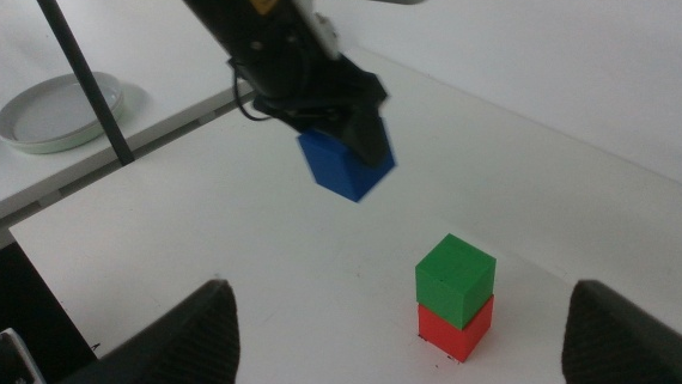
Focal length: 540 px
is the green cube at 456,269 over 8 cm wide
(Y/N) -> N.
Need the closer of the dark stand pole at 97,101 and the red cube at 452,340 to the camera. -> Should be the red cube.
